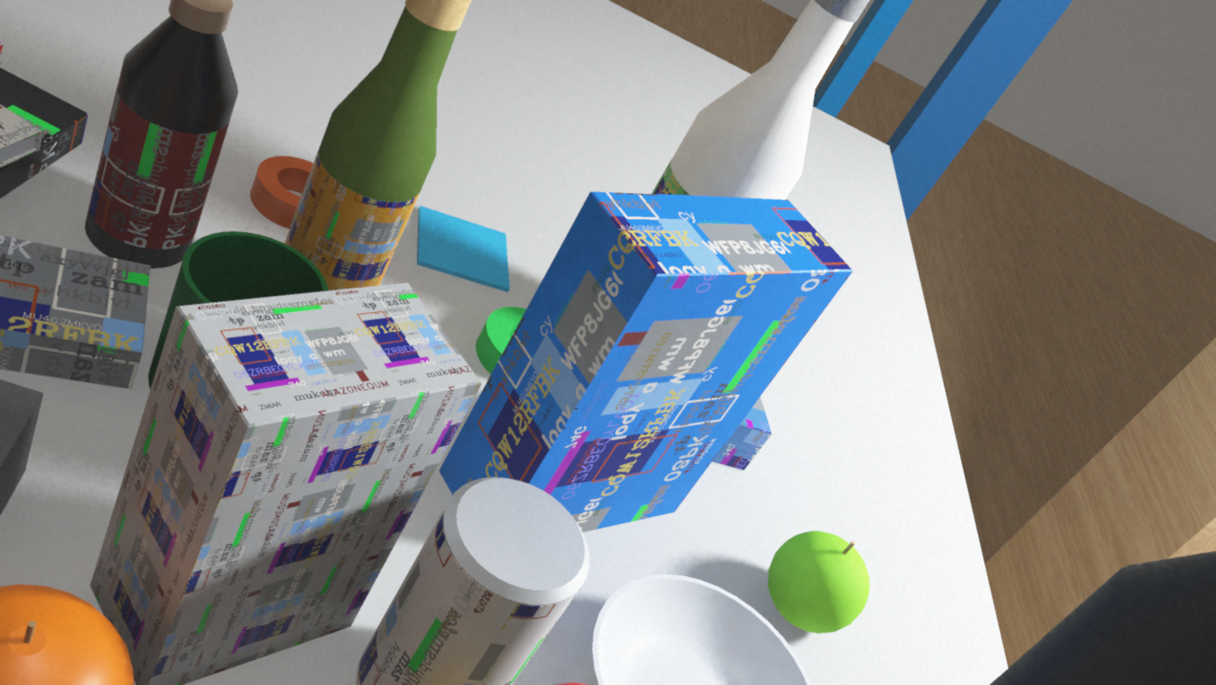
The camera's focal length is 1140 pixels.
closer to camera (the tile located at [462, 249] vs the box located at [274, 474]): box
the bottle located at [377, 152] distance from lens (centimetres): 60
the can located at [480, 589] vs pixel [819, 96] farther: pixel [819, 96]
